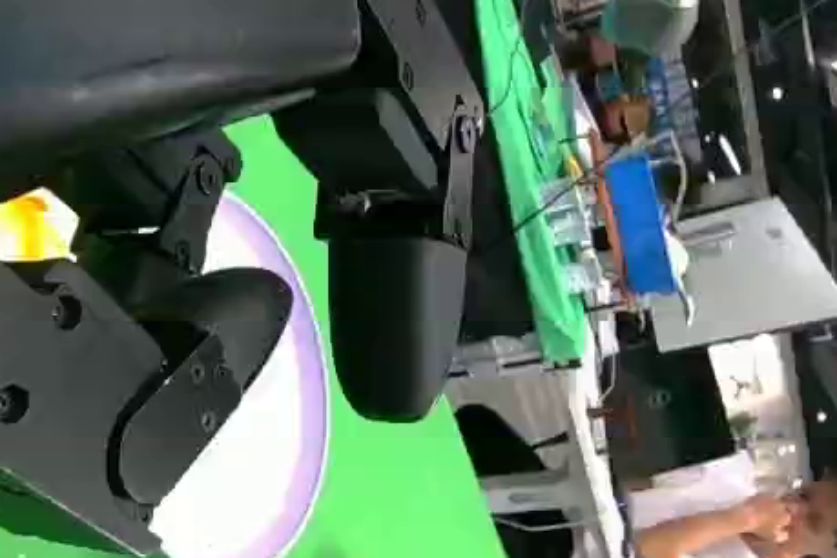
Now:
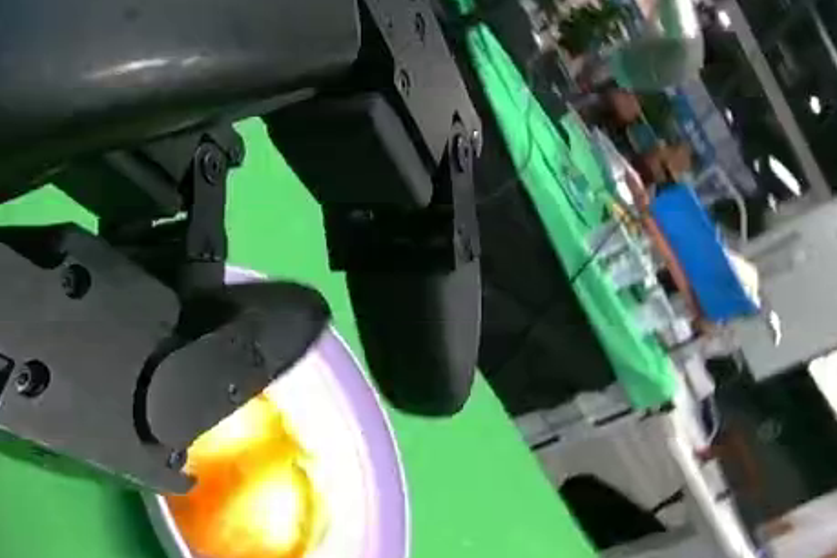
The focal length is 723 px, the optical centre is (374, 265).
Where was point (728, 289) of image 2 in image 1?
[656, 264]
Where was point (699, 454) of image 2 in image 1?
[591, 411]
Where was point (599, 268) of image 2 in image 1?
[544, 222]
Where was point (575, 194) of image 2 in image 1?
[538, 141]
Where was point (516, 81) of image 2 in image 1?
[509, 15]
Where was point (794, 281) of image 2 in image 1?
[717, 267]
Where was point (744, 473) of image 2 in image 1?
[627, 434]
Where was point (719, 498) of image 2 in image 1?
[599, 453]
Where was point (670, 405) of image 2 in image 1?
[577, 363]
